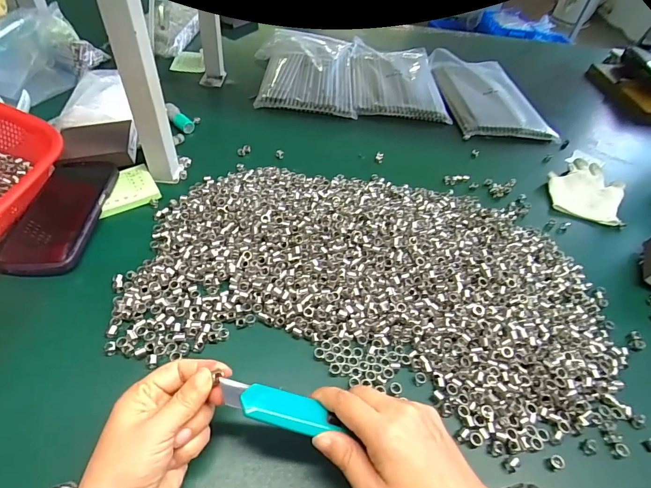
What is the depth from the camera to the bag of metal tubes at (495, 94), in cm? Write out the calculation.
Edge pixels: (430, 55), (558, 139)
Physical span across the line of sight ≈ 32.3 cm
Span in pixels = √((558 - 430)² + (139 - 55)²) = 153 px
Focal length ≈ 370 px
Depth = focal length × physical span / span in pixels = 370 × 32.3 / 153 = 78.1 cm
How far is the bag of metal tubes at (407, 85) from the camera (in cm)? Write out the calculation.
Edge pixels: (353, 102), (443, 102)
Physical span across the line of sight ≈ 19.4 cm
Span in pixels = 443 - 353 = 90 px
Depth = focal length × physical span / span in pixels = 370 × 19.4 / 90 = 79.8 cm
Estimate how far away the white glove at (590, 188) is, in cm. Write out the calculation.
Edge pixels: (548, 191), (624, 191)
Physical span across the line of sight ≈ 11.9 cm
Span in pixels = 624 - 548 = 76 px
Depth = focal length × physical span / span in pixels = 370 × 11.9 / 76 = 57.9 cm
